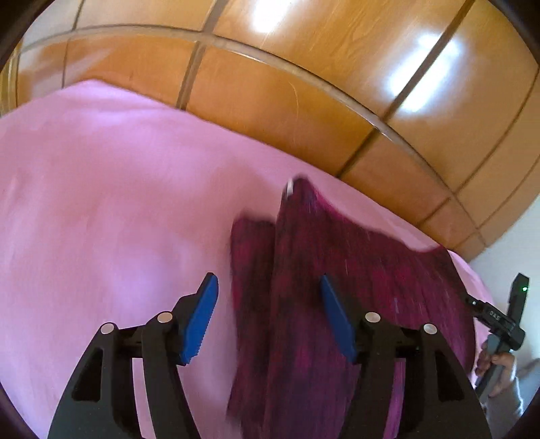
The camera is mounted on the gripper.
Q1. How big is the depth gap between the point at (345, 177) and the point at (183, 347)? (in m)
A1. ~0.431 m

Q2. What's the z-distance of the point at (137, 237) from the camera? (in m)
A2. ~0.160 m

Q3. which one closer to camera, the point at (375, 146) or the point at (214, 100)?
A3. The point at (214, 100)

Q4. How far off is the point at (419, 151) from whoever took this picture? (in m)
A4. ~0.399 m

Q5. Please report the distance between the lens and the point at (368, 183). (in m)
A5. ~0.501 m

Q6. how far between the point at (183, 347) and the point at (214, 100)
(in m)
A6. ~0.430 m

